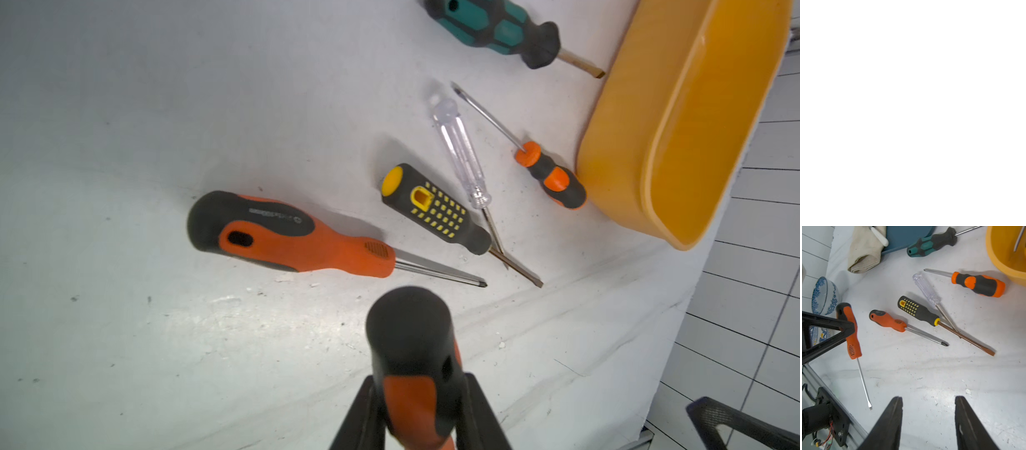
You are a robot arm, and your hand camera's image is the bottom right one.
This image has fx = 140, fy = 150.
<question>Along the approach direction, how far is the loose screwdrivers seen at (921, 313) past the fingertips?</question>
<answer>6.6 in in the pointing direction.</answer>
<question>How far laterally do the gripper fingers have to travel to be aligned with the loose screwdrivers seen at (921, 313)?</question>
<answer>That's 0.5 in to the left.</answer>
